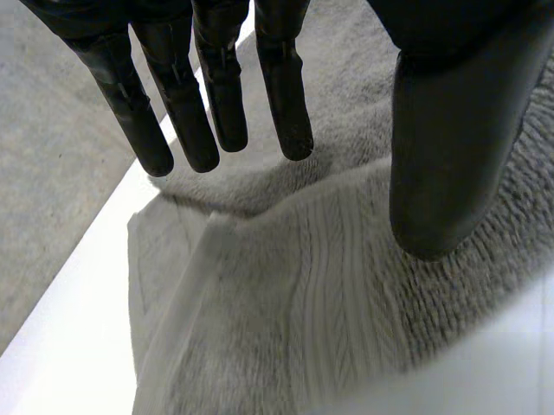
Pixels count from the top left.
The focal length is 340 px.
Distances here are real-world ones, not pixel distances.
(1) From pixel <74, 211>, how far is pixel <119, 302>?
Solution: 0.225 m
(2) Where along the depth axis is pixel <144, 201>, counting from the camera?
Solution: 0.438 m
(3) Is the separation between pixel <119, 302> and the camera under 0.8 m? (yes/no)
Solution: yes
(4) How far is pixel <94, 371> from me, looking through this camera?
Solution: 0.307 m
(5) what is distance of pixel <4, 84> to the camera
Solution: 0.445 m
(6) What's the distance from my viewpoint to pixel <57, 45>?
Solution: 0.490 m
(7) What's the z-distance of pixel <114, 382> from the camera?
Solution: 0.281 m
